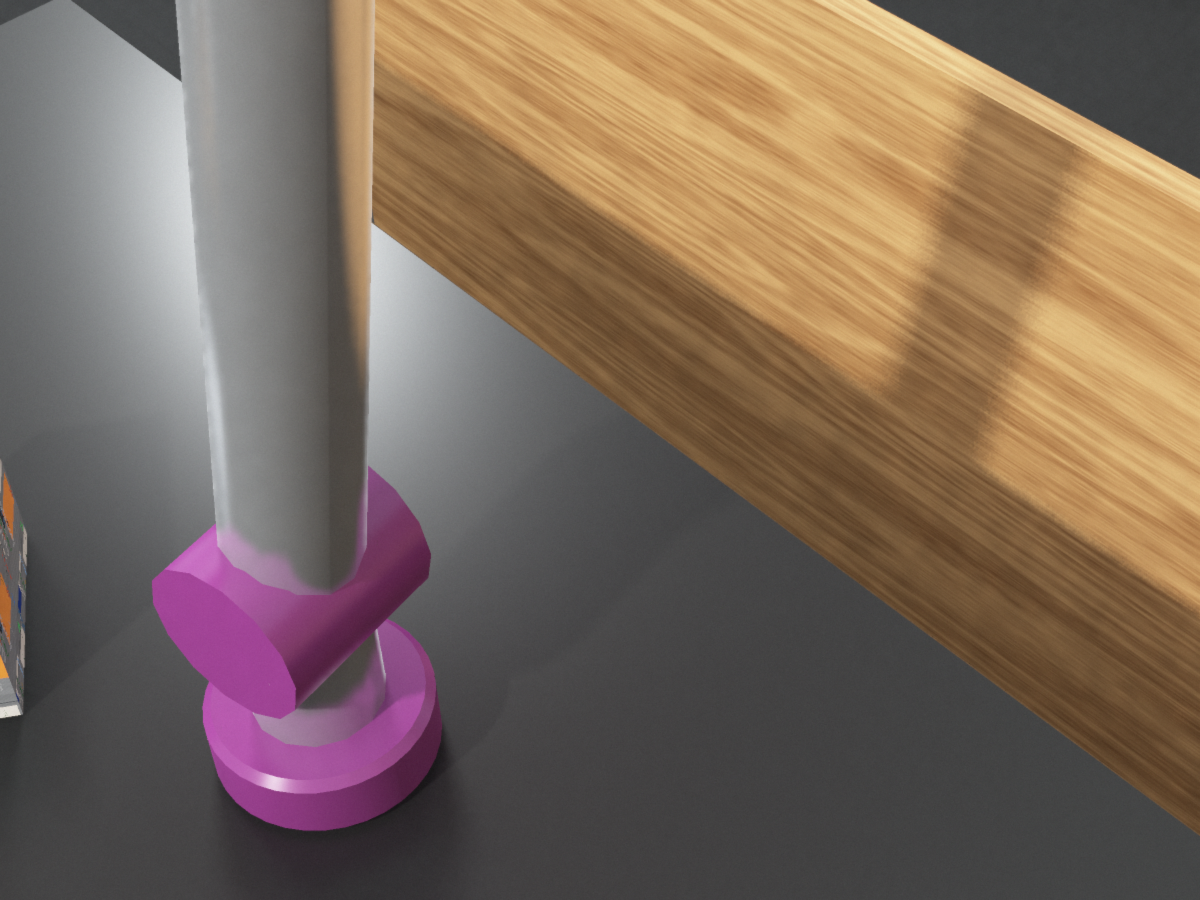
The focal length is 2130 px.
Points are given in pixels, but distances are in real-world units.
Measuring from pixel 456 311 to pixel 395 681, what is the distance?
27.9 centimetres

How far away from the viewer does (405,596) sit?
0.88 meters

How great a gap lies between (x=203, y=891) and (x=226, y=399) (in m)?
0.25

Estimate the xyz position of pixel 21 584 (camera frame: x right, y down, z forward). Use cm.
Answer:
(-27.2, 6.3, 100.4)

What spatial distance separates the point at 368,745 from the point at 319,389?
0.719ft

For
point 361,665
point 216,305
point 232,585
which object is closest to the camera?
point 216,305

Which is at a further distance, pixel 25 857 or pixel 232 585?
pixel 25 857

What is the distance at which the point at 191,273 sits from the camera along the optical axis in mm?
1171

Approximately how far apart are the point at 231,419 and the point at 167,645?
0.27m

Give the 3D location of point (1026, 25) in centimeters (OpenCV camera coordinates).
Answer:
(51.3, -51.1, 256.9)

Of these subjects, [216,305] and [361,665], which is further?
[361,665]

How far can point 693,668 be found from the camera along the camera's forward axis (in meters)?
0.96

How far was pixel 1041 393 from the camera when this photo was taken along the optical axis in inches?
45.99

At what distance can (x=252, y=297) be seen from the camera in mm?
694

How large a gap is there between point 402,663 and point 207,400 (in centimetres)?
20.8

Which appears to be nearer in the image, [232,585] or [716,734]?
[232,585]

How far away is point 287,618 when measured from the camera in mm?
821

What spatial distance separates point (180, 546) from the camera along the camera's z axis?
1030 millimetres

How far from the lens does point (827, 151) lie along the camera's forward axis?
1202 mm

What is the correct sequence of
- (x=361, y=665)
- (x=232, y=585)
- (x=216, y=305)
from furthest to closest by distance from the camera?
(x=361, y=665) > (x=232, y=585) > (x=216, y=305)

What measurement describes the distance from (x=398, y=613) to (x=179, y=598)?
169 mm

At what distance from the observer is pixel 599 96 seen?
4.439 feet

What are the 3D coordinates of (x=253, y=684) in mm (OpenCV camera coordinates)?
(-138, 93, 850)
